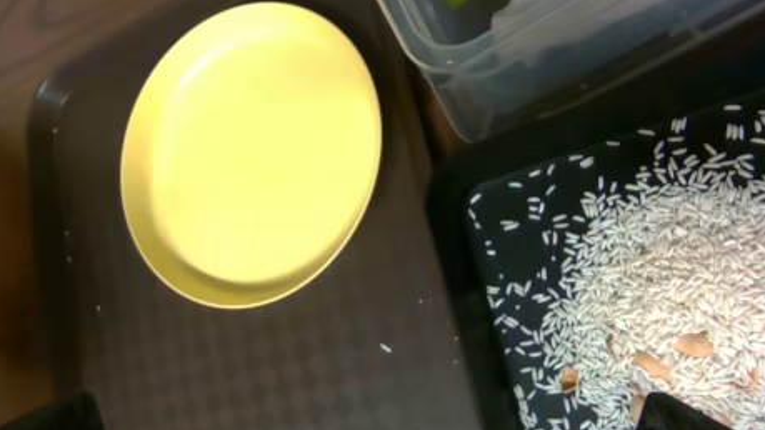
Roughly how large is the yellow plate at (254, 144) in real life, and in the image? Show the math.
Physical size ~ 18.5 cm
Edge pixels: (182, 292), (319, 17)
Size in pixels = sqrt((319 - 182)**2 + (292 - 17)**2) = 307 px
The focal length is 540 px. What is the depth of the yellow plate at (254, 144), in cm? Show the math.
Depth = focal length * physical size / size in pixels = 540 * 18.5 / 307 = 32.5 cm
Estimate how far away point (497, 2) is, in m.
0.269
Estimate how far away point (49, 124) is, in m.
0.412
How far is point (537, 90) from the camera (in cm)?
26.9
